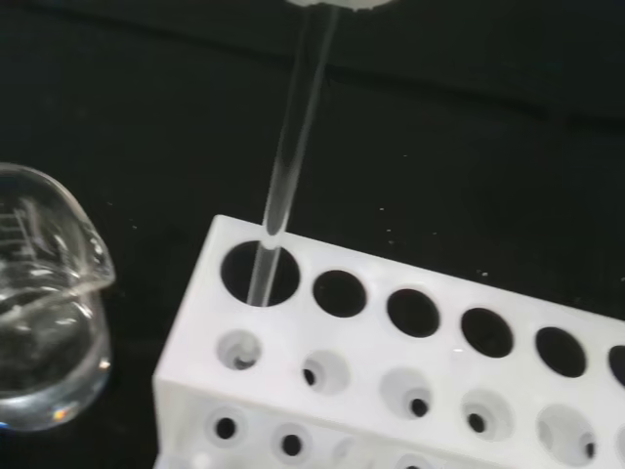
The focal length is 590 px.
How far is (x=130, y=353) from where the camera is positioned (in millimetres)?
286

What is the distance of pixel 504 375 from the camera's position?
0.214 metres

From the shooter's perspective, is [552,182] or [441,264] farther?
[552,182]

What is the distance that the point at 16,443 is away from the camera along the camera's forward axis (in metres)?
0.254

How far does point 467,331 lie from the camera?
0.228m

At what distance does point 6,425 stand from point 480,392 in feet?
0.623

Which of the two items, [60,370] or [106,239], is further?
[106,239]

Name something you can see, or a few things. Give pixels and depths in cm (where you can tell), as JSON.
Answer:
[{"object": "beaker", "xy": [49, 304]}, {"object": "rod", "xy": [288, 166]}, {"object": "rack", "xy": [391, 362], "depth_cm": 20.8}]

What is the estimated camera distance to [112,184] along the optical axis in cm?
34.0

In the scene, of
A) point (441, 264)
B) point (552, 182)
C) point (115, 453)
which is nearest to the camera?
point (115, 453)

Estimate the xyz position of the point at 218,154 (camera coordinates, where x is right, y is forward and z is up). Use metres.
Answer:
(-0.060, 0.368, 0.050)

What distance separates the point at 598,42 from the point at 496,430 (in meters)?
0.437

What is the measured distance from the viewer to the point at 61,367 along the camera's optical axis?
226 mm

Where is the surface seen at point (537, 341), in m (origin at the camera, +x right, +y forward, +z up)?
(0.085, 0.230, -0.041)

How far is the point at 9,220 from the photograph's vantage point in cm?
23.5

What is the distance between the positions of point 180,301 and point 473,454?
168 mm

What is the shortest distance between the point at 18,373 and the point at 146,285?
0.100 m

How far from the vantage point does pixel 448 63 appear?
466mm
